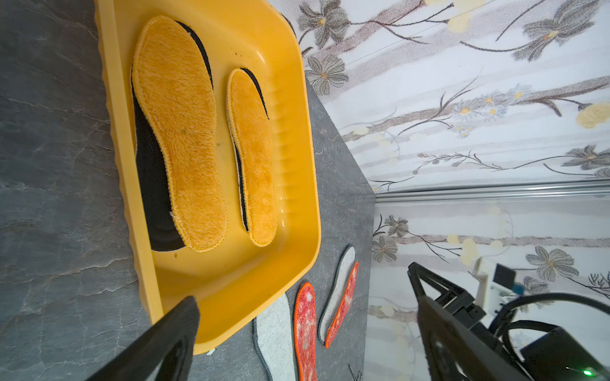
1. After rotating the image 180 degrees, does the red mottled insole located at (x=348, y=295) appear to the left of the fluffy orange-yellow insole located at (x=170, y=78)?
Yes
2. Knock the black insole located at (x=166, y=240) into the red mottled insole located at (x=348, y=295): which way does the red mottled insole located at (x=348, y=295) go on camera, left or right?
Right
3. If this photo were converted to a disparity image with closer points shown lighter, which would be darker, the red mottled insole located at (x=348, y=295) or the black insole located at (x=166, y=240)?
The red mottled insole
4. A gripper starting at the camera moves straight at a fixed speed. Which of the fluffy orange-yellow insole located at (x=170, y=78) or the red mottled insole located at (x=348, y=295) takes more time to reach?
The red mottled insole
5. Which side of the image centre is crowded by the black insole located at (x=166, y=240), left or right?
Left
